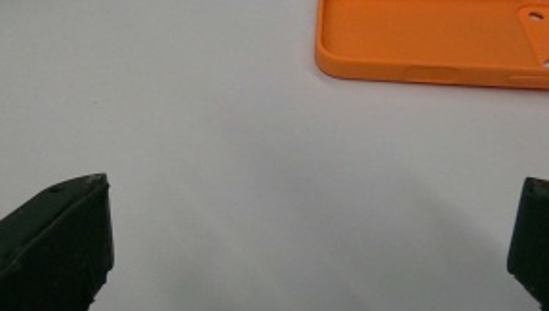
What depth would a depth sensor at the camera report for the spot at [174, 168]?
(1) 168 mm (2) 97 mm
1
Quick sanity check: the spot at [269, 201] more than 100 mm out from the camera?
(1) No (2) Yes
2
how far away is the spot at [6, 205] from the camera in this shot
(1) 652 mm (2) 322 mm (3) 1320 mm (4) 159 mm
4
Is the spot at [365, 144] farther from the camera than the spot at [204, 290], or is it the other way around?
(1) the spot at [204, 290] (2) the spot at [365, 144]
2
